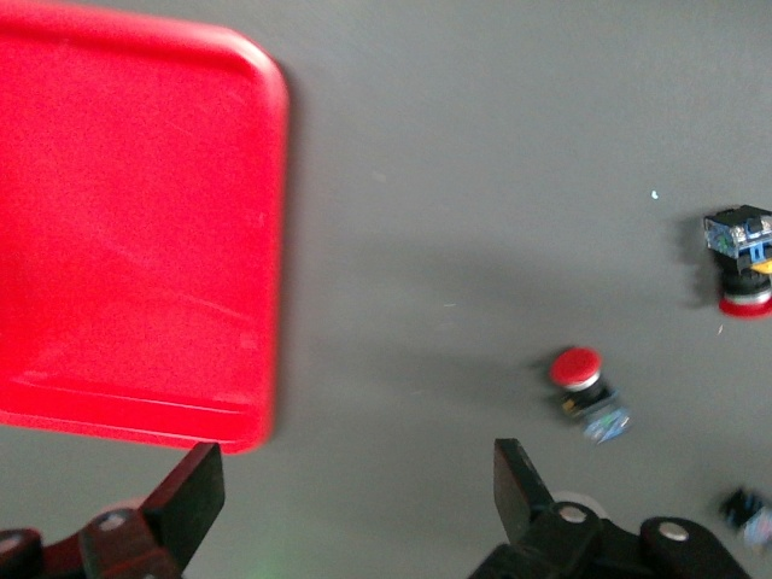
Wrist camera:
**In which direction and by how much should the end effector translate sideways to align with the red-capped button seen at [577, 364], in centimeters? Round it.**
It's 17 cm right.

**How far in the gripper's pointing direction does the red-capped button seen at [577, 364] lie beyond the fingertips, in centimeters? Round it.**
22 cm forward.

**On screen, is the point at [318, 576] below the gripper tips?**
Yes.

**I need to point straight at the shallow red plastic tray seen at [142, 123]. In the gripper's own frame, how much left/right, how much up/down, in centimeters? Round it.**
Shift 18 cm left and 17 cm up.

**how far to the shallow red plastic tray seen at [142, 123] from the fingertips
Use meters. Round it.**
roughly 0.32 m

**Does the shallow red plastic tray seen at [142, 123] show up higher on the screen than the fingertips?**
Yes.

